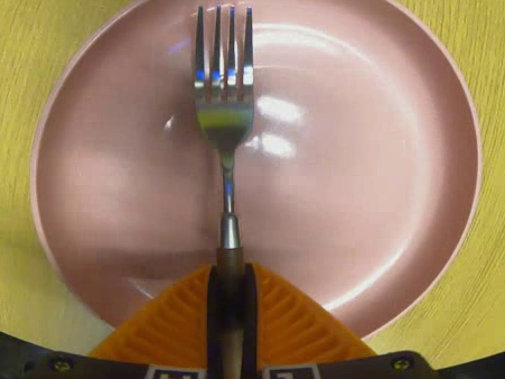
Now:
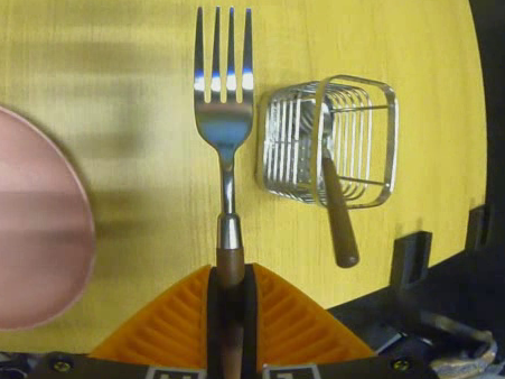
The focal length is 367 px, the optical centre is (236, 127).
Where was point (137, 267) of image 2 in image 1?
[427, 289]
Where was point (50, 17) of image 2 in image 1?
out of view
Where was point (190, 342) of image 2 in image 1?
on the gripper
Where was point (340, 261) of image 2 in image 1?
out of view
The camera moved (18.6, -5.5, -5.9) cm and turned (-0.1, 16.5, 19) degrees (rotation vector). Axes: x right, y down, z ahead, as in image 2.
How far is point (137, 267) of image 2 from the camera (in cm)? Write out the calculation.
Match in image 1: (427, 289)
Lens distortion: too large to triangulate
Depth ≈ 29.1 cm
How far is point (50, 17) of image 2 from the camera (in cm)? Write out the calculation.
Match in image 1: out of view, so can't triangulate
Depth ≈ 27.4 cm
